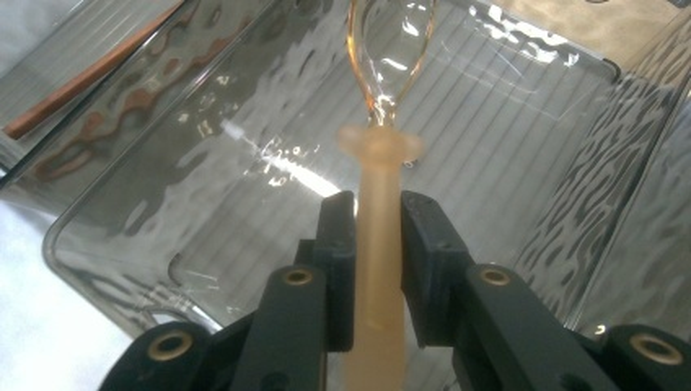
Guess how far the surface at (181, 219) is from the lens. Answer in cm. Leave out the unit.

18.0

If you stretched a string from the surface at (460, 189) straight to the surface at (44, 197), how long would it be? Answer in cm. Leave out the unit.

19.4

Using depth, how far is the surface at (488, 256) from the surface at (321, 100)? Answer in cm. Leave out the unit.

13.0

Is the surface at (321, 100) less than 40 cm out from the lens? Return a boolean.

True

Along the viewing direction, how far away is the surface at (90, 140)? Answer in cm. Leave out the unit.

14.3

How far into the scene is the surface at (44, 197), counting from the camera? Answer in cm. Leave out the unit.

14.2

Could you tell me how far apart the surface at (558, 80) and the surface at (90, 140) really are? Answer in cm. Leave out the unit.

25.2

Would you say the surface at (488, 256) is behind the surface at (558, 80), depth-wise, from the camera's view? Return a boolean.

False

